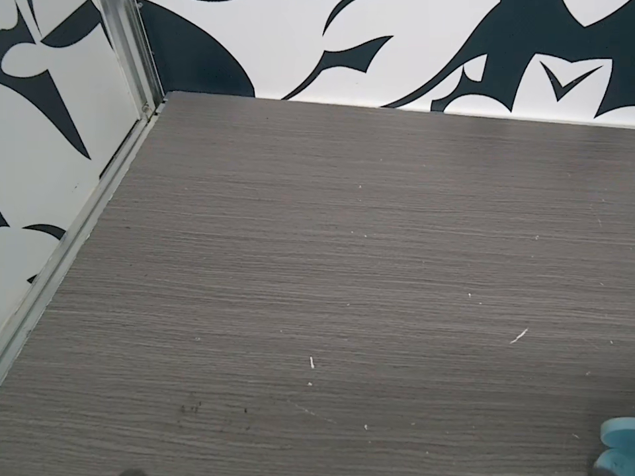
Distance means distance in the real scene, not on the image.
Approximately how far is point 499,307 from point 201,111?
18.02 inches

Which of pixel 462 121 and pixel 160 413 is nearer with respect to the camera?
pixel 160 413

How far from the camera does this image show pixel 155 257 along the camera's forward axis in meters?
0.46

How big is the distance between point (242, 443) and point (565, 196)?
1.419 ft

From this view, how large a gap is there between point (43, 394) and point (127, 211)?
195 millimetres

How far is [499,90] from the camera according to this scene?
2.023ft

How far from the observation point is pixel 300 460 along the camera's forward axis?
32.4 centimetres

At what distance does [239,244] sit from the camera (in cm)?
46.6

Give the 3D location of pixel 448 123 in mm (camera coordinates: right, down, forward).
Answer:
(184, -148, 606)

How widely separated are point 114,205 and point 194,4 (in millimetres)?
272

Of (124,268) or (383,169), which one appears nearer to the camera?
(124,268)

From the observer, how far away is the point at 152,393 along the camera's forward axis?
1.189ft

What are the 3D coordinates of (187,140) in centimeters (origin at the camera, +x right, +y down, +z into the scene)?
(-16.2, -11.6, 58.4)

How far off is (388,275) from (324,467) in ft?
0.59

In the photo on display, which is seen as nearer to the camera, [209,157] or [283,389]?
[283,389]

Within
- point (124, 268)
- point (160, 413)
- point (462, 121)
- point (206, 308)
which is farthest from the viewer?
point (462, 121)

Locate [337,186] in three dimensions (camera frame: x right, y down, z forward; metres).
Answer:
(0.026, -0.056, 0.522)

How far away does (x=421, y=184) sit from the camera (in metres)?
0.52

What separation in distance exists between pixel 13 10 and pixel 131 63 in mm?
179

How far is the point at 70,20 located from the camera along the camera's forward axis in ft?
1.74

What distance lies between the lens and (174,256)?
457 millimetres

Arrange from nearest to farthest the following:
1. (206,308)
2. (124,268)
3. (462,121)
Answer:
(206,308), (124,268), (462,121)

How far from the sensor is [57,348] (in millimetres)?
391
